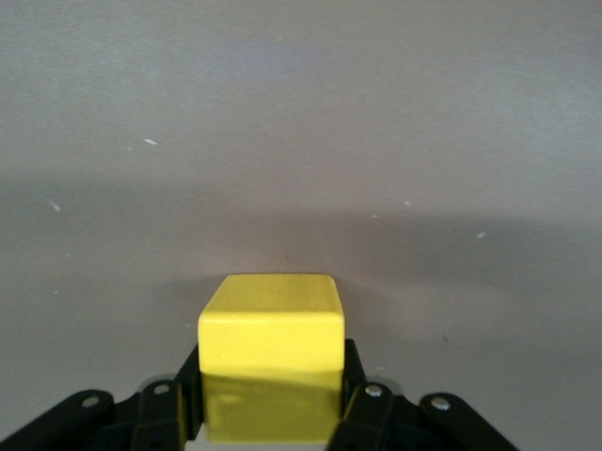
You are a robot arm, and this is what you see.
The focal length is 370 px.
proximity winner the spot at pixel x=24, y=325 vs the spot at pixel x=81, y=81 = spot at pixel x=81, y=81
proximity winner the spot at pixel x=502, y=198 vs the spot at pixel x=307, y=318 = spot at pixel x=307, y=318
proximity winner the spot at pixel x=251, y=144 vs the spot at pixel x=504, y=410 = spot at pixel x=251, y=144
